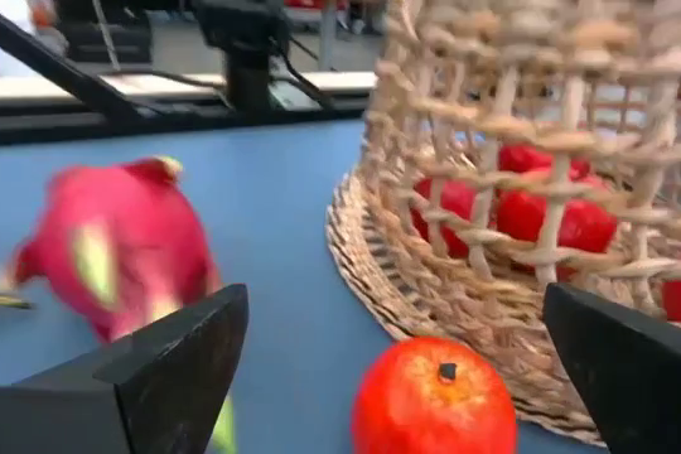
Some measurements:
Question: Tool tip moves 20mm along its heading. Still short of the fruit @ (434, 409) afterwards?
Answer: yes

Question: Test item: indicate whether the fruit @ (434, 409) is located left or right of the gripper.
Answer: right

